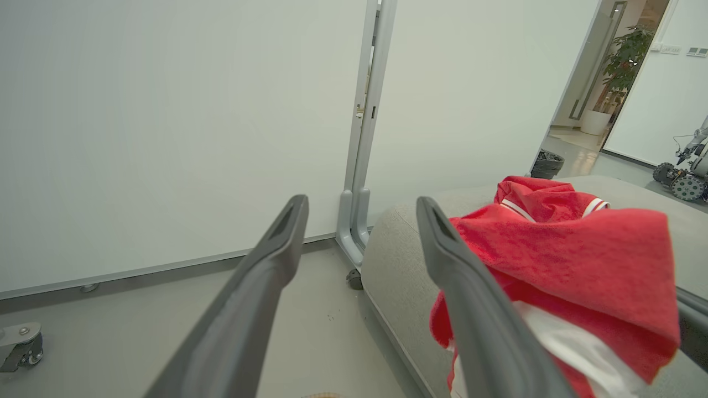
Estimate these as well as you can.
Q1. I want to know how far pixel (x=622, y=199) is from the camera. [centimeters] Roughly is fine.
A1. 76 centimeters.

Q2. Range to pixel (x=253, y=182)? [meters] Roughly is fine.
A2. 0.69 meters.

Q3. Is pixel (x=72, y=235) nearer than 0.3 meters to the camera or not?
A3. No.

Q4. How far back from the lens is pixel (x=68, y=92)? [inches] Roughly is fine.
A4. 18 inches.

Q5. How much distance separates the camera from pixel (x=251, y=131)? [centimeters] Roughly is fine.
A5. 63 centimeters.

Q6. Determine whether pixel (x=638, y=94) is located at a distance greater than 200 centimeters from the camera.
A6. Yes.

